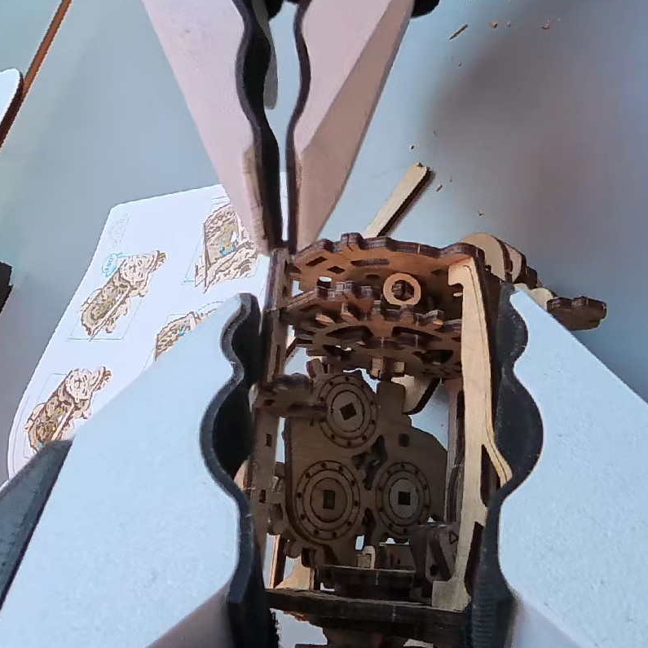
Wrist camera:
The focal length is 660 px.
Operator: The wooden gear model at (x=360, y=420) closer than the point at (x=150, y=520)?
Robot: No.
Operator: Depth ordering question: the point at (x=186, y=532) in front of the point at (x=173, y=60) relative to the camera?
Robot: Yes.
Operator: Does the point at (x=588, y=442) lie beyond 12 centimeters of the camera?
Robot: No.
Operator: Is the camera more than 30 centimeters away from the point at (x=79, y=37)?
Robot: Yes.
